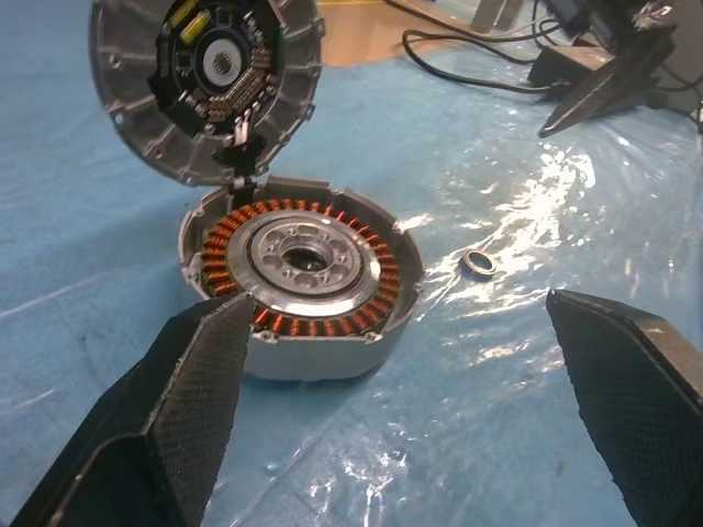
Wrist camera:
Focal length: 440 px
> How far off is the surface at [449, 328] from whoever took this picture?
0.199 m
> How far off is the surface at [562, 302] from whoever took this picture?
0.098 m
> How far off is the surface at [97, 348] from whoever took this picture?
0.147 m
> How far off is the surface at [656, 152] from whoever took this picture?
0.501 m
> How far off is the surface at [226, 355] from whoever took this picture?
0.087 m
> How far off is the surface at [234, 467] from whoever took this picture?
0.131 m
